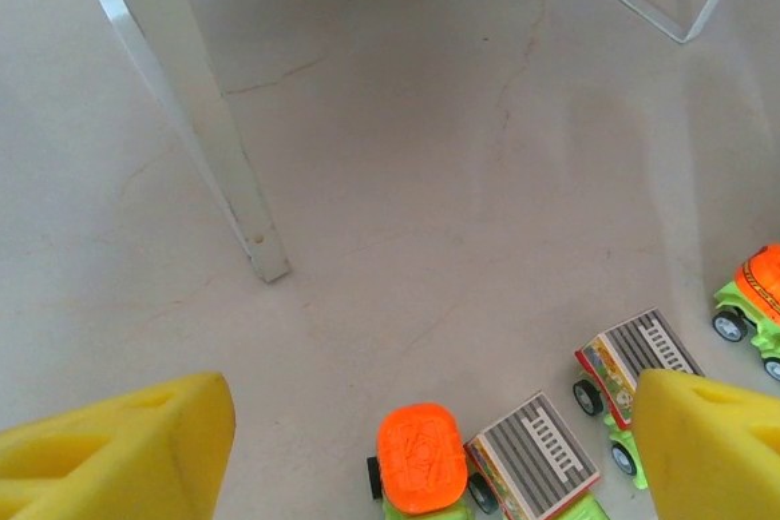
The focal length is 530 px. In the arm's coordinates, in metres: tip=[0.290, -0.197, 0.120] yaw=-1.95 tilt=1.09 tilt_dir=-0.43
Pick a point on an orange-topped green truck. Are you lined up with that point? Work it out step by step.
Orange-topped green truck: at (777, 297)
Spot straight below the gripper: (411, 469)
Error right in the image ~ 0.135 m
Error up in the image ~ 0.057 m
Image right, in the arm's axes = (cos(yaw), sin(yaw)) = (cos(-1.95), sin(-1.95)) = (-0.370, -0.929)
Image up, in the arm's axes = (-sin(yaw), cos(yaw)) = (0.929, -0.370)
Move = error right * image right + error up * image up = 0.135 * (-0.370, -0.929) + 0.057 * (0.929, -0.370) = (0.003, -0.147) m
New position = tip + move = (0.290, -0.197) + (0.003, -0.147) = (0.293, -0.344) m
Length of the move = sqrt(0.003**2 + (-0.147)**2) = 0.147 m
Lined up (within 0.02 m)? 0.147 >= 0.02, so no
